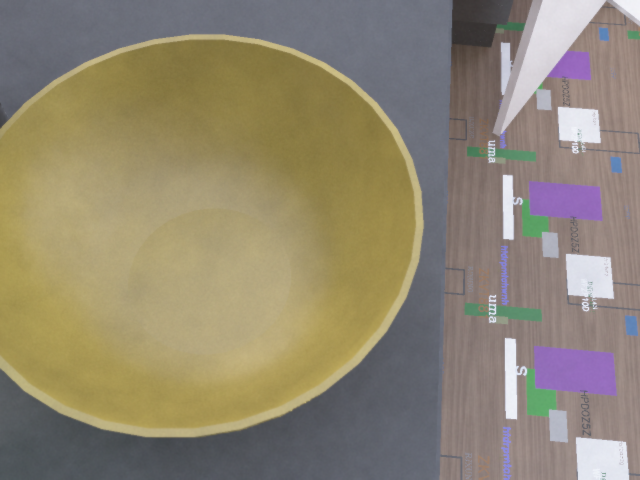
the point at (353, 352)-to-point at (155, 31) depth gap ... 5.9 inches
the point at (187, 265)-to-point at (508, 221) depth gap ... 37.8 inches
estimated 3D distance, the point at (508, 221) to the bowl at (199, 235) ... 40.3 inches
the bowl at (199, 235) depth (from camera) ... 15.6 inches
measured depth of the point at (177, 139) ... 15.8 inches
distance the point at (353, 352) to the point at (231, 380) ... 2.6 inches
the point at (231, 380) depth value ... 13.9 inches
